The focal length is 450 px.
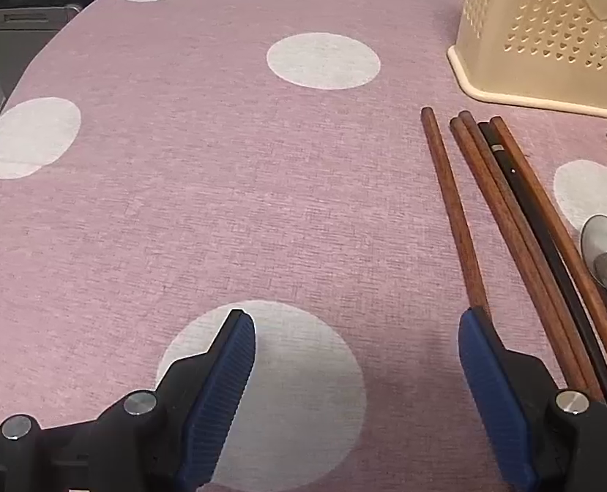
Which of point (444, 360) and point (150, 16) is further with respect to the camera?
point (150, 16)

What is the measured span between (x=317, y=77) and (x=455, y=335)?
170 mm

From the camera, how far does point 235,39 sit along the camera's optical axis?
27.7cm

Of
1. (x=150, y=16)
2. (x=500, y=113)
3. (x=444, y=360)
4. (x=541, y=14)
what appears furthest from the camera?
(x=150, y=16)

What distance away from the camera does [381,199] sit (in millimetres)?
198

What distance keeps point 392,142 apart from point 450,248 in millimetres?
68

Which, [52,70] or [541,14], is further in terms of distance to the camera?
[52,70]

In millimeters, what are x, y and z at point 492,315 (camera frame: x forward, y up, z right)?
(163, -28, 73)

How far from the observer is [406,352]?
155 millimetres

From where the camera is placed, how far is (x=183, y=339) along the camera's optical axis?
0.157 metres

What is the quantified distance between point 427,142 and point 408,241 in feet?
0.217

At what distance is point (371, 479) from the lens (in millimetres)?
129

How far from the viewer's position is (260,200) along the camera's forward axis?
0.195 meters

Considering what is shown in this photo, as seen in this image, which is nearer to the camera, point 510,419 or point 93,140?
point 510,419

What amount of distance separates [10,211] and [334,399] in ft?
0.569

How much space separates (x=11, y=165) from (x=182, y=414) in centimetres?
20.0

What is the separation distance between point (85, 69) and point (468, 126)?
0.244 metres

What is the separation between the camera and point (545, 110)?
9.64 inches

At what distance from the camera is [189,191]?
19.8cm

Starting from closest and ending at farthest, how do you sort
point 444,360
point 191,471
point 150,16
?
point 191,471 < point 444,360 < point 150,16

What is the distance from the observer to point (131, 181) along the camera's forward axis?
20.0cm

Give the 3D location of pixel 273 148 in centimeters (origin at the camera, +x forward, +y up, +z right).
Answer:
(21.4, 4.7, -1.5)

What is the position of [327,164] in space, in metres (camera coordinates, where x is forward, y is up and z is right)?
(0.209, 0.038, 0.011)
